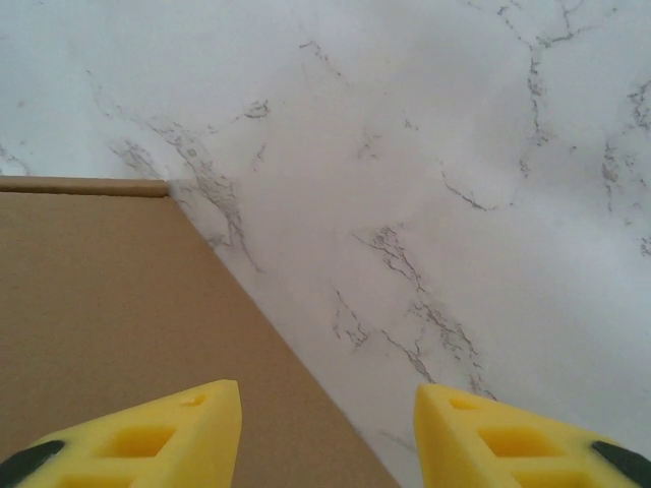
Sideways adjustment for the cardboard near (125, 314), in inches?
2.9 inches left to line up with the cardboard near (125, 314).

Along the line the hand is pointing, how far ahead of the fingertips does the cardboard near (125, 314) lie, in inches?
Roughly 1.9 inches.

